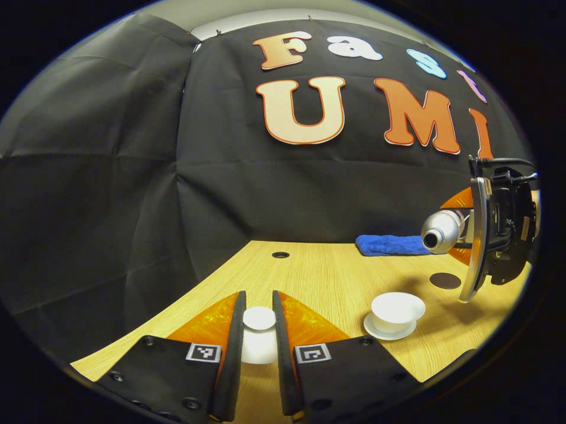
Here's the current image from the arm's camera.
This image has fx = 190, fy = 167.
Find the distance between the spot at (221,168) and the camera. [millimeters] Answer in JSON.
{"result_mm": 636}
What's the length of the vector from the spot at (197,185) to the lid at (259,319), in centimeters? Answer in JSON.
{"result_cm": 63.3}
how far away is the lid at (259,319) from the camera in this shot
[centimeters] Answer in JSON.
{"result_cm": 9.9}
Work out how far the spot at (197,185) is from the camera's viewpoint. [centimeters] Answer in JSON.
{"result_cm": 62.7}
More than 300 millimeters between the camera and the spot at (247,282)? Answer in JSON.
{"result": true}
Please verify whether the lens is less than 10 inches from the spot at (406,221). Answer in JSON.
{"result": false}
